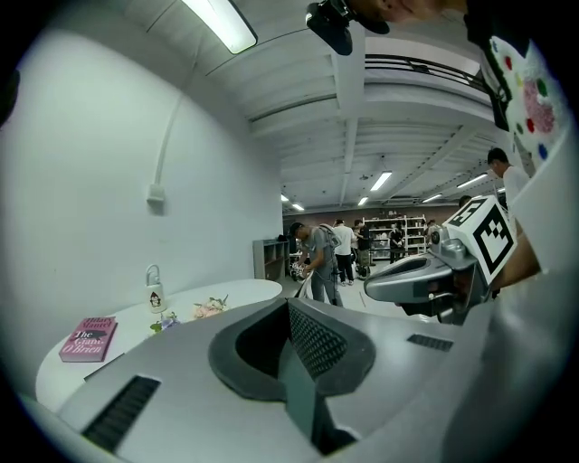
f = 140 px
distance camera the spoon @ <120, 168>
Spoon not found

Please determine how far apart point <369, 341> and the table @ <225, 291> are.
0.86 m

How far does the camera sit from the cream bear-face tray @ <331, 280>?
Cream bear-face tray not visible

